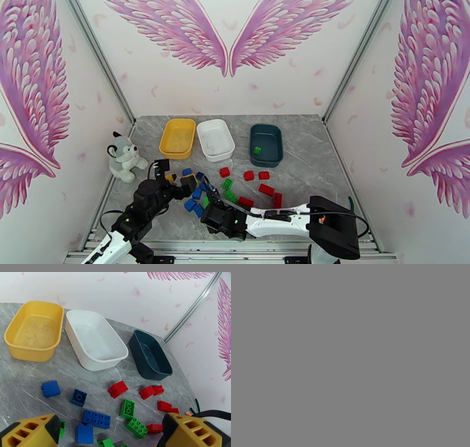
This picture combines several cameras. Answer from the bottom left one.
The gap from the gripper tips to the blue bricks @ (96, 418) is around 18.2 cm.
